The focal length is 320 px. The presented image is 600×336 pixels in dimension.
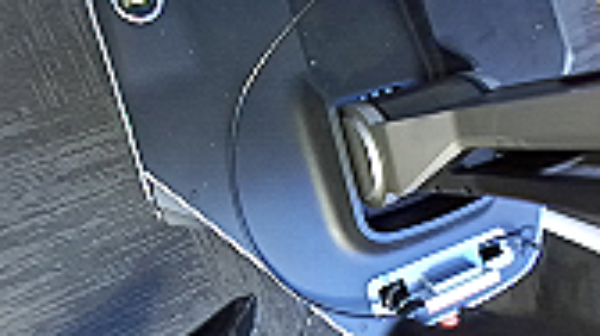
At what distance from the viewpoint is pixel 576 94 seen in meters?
0.17

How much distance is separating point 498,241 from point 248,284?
502mm

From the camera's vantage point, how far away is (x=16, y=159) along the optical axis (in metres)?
0.58

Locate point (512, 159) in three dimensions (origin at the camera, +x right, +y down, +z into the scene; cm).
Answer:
(17.3, -1.4, 25.4)

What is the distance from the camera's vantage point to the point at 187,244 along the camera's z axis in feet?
2.22

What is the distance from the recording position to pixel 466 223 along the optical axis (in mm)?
443

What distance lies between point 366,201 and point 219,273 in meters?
0.44

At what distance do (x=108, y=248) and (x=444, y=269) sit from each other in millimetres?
607

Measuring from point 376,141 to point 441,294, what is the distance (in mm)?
245

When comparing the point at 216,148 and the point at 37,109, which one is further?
the point at 37,109

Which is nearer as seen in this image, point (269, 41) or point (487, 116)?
point (487, 116)

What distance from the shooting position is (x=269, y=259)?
394 millimetres

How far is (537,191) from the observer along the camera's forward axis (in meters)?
0.21

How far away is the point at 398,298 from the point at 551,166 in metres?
0.27

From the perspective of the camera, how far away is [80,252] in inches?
24.29

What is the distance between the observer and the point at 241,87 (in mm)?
396

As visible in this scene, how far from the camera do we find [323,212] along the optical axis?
0.40 metres

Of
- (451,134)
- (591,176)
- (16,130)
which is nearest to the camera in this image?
(591,176)

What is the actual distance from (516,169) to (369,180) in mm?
150

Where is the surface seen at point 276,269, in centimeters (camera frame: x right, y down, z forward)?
(-2.3, 11.5, 39.6)

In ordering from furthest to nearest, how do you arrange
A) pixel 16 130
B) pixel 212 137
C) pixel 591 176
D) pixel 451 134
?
pixel 16 130 > pixel 212 137 > pixel 451 134 > pixel 591 176

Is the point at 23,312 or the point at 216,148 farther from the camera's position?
the point at 23,312

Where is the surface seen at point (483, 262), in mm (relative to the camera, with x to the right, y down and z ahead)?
(269, 123, 456)
